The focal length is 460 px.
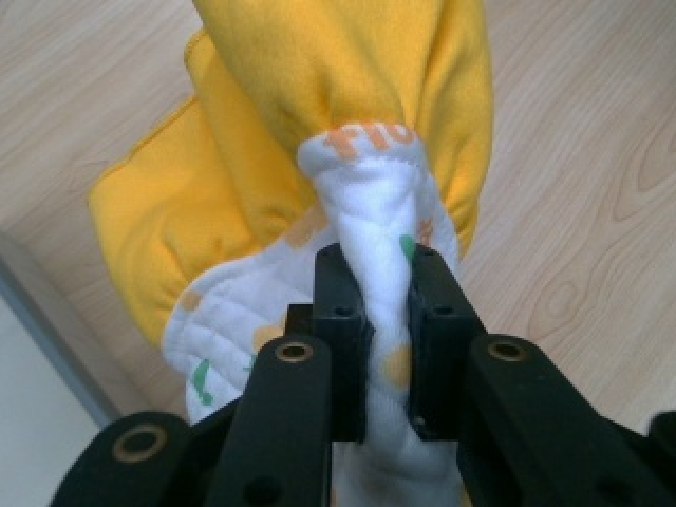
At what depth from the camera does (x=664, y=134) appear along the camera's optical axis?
307 mm

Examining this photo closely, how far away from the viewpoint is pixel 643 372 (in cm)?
25.5

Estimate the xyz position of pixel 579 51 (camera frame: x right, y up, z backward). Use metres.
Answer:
(0.174, 0.145, -0.332)

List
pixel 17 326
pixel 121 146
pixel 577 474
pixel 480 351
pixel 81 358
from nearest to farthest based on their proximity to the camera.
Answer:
pixel 577 474 → pixel 480 351 → pixel 81 358 → pixel 17 326 → pixel 121 146

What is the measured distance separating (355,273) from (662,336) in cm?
25.1

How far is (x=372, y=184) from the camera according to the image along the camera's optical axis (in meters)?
0.09

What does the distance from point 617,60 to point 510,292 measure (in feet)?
0.65

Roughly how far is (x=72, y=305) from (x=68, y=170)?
0.319ft

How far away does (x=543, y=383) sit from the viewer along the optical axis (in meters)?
0.06

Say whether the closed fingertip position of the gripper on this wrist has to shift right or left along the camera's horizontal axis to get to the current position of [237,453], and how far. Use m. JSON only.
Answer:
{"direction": "left", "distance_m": 0.019}

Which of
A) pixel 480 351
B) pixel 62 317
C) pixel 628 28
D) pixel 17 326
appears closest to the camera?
pixel 480 351

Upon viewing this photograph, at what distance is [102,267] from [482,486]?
271mm

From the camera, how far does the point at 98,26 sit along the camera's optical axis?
0.35 meters

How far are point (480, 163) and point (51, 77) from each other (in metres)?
0.33

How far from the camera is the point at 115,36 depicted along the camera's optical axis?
0.35 meters

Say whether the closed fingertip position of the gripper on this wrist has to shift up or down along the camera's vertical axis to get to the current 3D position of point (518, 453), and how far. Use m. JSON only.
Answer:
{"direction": "down", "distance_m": 0.016}

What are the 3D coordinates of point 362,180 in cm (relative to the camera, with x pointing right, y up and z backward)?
(0.5, 1.4, -8.9)

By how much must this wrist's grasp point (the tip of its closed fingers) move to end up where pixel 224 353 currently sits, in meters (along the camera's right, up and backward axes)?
(-0.041, -0.023, -0.023)

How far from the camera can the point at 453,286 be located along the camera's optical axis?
0.282 feet

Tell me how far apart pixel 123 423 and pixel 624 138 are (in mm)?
344

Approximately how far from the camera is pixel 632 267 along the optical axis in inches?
10.85

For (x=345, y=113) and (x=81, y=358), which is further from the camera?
(x=81, y=358)

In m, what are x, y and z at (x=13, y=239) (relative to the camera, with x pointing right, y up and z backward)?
(-0.200, 0.008, -0.276)

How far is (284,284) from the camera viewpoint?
13.6cm

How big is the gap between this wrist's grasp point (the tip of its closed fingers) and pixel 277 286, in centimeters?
3.4

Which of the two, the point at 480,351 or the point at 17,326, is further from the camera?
the point at 17,326

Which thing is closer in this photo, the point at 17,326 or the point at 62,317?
the point at 62,317
